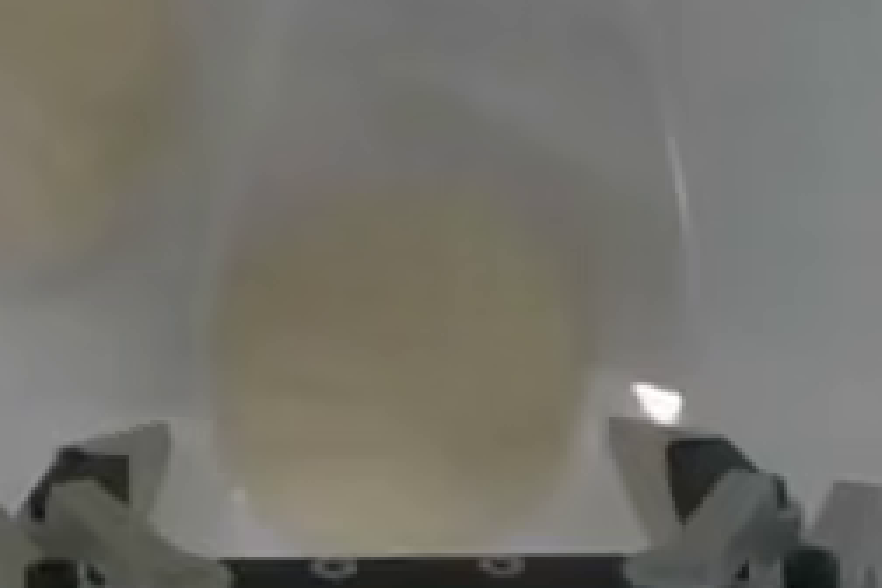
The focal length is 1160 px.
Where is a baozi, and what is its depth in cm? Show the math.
Position in the image: (400, 344)
Edges: (218, 365), (586, 365)
Size in pixels = 586 - 218 = 368 px
True size ≈ 8.3 cm
Distance = focal length * true size / size in pixels = 1160 * 8.3 / 368 = 26.2 cm
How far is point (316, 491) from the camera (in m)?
0.265
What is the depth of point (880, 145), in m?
0.294
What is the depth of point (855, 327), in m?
0.295
